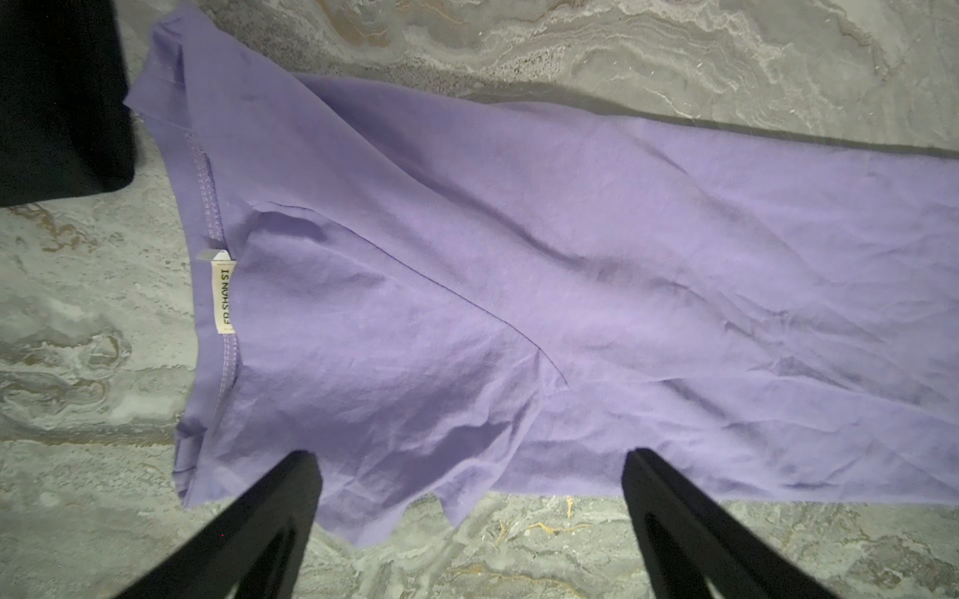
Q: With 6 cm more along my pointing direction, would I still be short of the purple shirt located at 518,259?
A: Yes.
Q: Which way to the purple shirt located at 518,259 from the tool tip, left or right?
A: right
